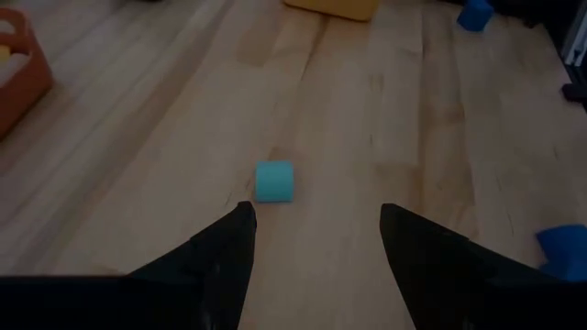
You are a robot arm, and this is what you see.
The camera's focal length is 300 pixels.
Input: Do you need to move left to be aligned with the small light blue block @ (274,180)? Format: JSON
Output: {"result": true}
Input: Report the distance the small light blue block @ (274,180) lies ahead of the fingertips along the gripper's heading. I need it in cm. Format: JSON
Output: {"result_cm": 11.9}
